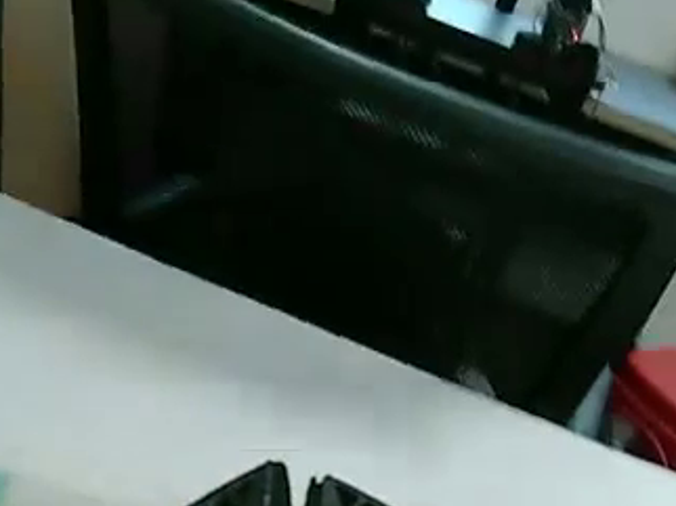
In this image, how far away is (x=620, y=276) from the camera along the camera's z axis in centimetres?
60.5

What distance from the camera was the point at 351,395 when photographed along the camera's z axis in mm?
567

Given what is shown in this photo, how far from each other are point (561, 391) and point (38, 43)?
855mm

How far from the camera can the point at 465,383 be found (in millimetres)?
708

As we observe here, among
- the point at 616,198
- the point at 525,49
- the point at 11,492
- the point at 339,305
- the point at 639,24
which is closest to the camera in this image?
the point at 11,492

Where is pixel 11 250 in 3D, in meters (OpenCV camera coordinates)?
(-0.201, -0.001, 0.595)

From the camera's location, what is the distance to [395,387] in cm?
58.9

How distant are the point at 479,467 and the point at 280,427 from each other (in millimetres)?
121

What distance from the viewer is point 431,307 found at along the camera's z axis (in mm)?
690

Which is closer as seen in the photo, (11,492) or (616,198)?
(11,492)

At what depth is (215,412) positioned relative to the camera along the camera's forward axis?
0.514 meters

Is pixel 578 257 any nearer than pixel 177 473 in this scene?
No

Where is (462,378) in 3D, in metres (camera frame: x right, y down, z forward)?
(0.095, 0.095, 0.708)

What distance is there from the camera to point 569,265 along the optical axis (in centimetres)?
62.2

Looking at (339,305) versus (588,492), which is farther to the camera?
(339,305)

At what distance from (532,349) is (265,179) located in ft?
0.752

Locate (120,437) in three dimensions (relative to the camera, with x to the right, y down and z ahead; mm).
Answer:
(-110, 93, 474)

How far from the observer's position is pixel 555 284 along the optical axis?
2.079ft

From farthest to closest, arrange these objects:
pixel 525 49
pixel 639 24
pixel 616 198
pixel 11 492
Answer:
pixel 639 24
pixel 525 49
pixel 616 198
pixel 11 492

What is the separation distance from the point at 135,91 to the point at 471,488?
1.297 feet

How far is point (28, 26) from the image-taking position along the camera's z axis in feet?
4.036

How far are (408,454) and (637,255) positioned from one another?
19.5 centimetres

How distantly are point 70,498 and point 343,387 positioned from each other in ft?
0.635
